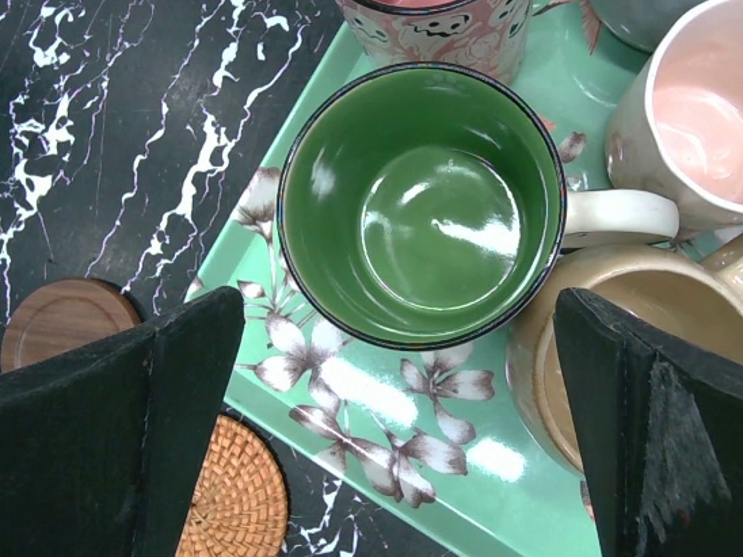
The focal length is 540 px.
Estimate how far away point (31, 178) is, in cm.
32.8
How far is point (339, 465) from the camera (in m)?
0.277
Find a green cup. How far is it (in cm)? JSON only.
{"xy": [427, 210], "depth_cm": 28.4}
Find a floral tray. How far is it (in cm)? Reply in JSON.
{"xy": [423, 431], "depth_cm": 28.7}
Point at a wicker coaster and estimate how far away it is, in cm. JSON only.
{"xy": [237, 517], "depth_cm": 29.3}
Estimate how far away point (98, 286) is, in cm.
30.9
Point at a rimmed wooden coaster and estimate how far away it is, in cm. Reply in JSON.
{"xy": [68, 313], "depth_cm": 31.1}
